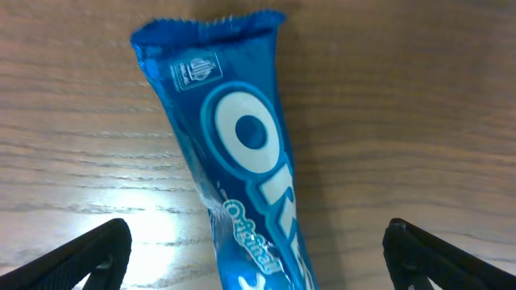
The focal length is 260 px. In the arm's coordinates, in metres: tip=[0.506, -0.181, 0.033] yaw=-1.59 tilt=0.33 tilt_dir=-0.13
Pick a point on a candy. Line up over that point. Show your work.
Candy: pixel (206, 60)
Spot straight below the gripper: (255, 239)
Gap right in the image ≈ -0.017 m
Gap up in the image ≈ 0.064 m
Image right, in the arm's axes = (cos(yaw), sin(yaw)) = (cos(-1.59), sin(-1.59)) = (-0.019, -1.000)
Image up, in the arm's axes = (-sin(yaw), cos(yaw)) = (1.000, -0.019)
Move = gap right × image right + gap up × image up = -0.017 × (-0.019, -1.000) + 0.064 × (1.000, -0.019) = (0.064, 0.016) m
New position = tip + move = (0.506, -0.181) + (0.064, 0.016) = (0.570, -0.165) m
Distance to move = √(0.064² + 0.016²) = 0.066 m
Lined up to begin with (within 0.02 m)? 0.066 ≥ 0.02, so no
